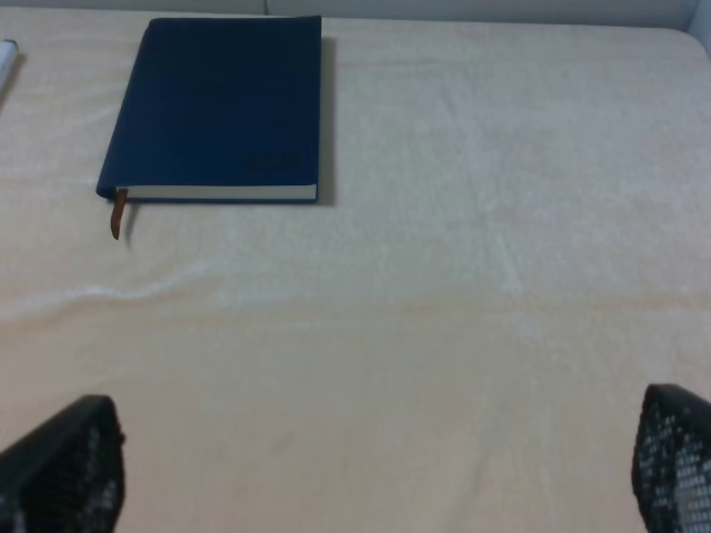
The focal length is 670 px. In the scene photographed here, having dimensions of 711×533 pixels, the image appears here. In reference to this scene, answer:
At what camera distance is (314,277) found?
0.453 metres

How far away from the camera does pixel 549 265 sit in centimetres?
46.4

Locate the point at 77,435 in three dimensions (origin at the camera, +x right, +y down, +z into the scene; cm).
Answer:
(-4.1, 2.5, 10.0)

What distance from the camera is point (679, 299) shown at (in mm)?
448

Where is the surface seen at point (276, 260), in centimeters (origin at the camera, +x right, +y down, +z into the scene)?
(-5.3, -0.7, 46.1)

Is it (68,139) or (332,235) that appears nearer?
(332,235)

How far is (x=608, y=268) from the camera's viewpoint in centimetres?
46.3

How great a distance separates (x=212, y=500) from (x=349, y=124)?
1.039 ft

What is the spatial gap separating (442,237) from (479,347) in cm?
9.3

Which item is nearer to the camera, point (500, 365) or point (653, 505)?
point (653, 505)

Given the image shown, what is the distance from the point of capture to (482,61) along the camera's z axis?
0.608 m

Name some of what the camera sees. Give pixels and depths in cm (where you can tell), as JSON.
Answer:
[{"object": "pen", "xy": [6, 56]}, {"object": "closed navy notebook", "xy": [217, 104], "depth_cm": 53.1}]

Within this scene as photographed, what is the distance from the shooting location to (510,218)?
491 mm

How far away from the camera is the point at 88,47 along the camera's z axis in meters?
0.601

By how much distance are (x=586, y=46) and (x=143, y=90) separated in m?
0.398

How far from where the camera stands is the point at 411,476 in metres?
0.370

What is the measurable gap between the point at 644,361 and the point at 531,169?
17.6cm

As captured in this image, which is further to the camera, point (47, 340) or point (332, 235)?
point (332, 235)
